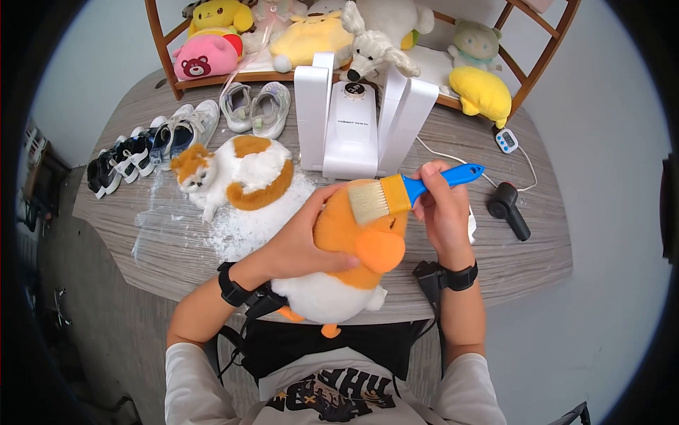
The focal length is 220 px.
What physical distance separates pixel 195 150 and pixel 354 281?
0.974 feet

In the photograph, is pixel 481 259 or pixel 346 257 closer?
pixel 346 257

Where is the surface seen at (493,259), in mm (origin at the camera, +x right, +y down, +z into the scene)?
(315, 110, 384)

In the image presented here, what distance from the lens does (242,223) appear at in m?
0.347

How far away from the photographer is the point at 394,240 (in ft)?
0.813

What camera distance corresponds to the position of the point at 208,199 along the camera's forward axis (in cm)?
32.9

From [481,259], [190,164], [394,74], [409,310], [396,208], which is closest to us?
[396,208]

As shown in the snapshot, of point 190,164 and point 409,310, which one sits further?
point 409,310

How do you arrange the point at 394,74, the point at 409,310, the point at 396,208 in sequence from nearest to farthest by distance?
the point at 396,208
the point at 394,74
the point at 409,310

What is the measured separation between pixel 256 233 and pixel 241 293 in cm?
12.5

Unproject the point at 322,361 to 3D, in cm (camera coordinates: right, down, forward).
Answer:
(-4.5, 27.7, 32.2)

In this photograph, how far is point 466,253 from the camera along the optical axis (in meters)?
0.248

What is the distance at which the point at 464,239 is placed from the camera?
0.239 meters

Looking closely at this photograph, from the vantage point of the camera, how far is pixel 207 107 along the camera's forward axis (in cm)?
37.9

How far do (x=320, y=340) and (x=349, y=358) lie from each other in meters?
0.067

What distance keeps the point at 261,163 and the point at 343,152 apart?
0.141 metres

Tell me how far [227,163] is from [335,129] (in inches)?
7.78

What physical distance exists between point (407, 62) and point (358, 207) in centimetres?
20.9

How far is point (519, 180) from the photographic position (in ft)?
1.543

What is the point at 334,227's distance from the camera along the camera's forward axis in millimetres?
243

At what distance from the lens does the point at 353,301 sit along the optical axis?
0.251 meters

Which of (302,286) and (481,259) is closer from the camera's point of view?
(302,286)

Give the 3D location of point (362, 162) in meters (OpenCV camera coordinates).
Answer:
(0.026, -0.077, 0.353)
